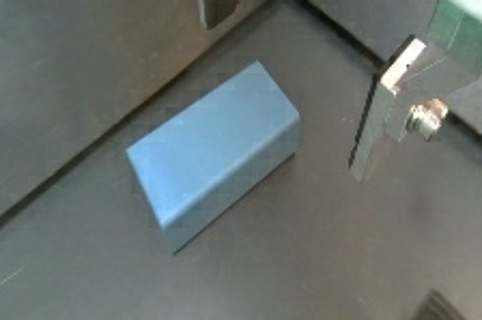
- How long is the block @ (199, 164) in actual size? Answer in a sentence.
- At full length, the block @ (199, 164) measures close to 9.9 cm.
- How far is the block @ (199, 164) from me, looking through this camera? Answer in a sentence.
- The distance between the lens and the block @ (199, 164) is 20.1 cm.
